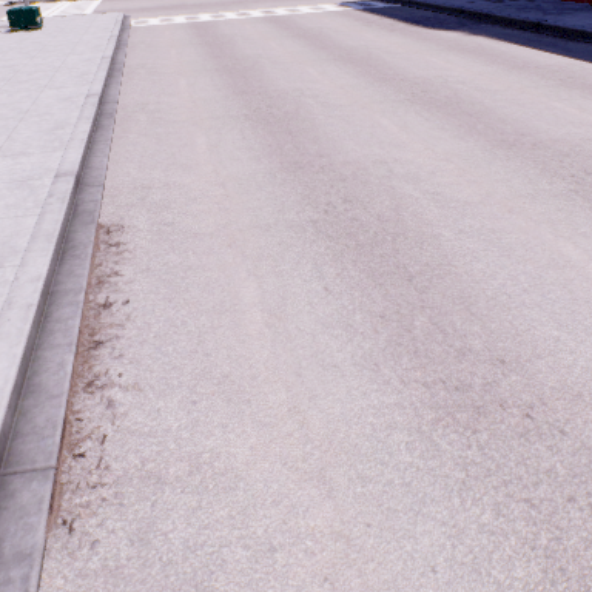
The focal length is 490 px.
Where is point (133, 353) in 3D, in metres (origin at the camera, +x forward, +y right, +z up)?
(4.57, -1.54, -0.53)

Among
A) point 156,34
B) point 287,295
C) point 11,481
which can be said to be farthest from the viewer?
point 156,34

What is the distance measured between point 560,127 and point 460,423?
778 centimetres

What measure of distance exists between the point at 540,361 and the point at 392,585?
2430 millimetres

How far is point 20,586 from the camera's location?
2964mm

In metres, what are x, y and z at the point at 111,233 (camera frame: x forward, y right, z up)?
(6.27, -2.47, 0.84)

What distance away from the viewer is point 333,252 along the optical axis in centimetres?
607

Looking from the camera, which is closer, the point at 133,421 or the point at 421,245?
the point at 133,421

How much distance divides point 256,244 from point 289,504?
10.8 ft

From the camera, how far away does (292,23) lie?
21.5m

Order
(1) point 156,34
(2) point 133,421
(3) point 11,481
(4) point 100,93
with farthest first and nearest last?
(1) point 156,34 > (4) point 100,93 > (2) point 133,421 > (3) point 11,481

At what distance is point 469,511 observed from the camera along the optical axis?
12.0 feet

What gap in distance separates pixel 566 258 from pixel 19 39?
875 inches

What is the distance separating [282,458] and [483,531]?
4.28 ft

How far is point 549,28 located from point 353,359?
60.8ft

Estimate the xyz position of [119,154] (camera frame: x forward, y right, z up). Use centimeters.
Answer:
(851, -328, 262)

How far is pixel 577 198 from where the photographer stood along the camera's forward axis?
7329mm

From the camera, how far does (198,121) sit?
10098 millimetres

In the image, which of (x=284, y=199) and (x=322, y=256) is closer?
(x=322, y=256)

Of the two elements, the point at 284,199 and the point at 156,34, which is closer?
the point at 284,199

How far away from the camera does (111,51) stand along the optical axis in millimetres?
15487

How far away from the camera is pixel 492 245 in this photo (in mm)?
6276

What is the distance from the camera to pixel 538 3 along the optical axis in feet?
73.3
